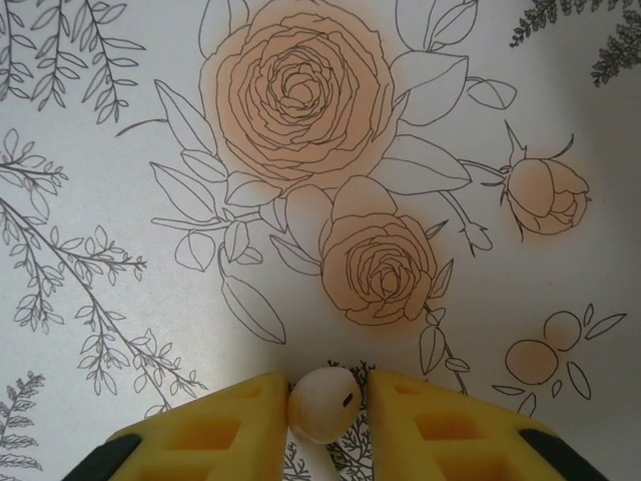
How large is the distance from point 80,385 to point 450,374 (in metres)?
0.090

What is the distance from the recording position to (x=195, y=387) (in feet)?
0.311

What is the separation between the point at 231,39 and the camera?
0.082 metres

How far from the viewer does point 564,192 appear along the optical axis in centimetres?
8.5

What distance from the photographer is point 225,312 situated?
0.092 m

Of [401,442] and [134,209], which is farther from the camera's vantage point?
[134,209]

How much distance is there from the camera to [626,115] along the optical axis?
0.082 metres

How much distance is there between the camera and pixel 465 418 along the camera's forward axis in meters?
0.069

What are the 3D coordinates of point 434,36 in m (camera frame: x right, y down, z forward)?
(0.023, -0.042, 0.081)

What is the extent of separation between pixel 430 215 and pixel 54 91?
8.7 cm

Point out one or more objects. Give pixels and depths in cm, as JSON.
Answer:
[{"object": "flowered table", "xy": [120, 302], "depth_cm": 9.2}]

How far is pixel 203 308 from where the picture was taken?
92mm

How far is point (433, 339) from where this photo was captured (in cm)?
9.2

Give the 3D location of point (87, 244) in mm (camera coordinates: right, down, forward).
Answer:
(-54, 1, 90)

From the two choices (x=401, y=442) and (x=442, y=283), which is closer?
(x=401, y=442)

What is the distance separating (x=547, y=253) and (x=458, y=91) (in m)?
0.041

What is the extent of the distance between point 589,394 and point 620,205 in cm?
4.5
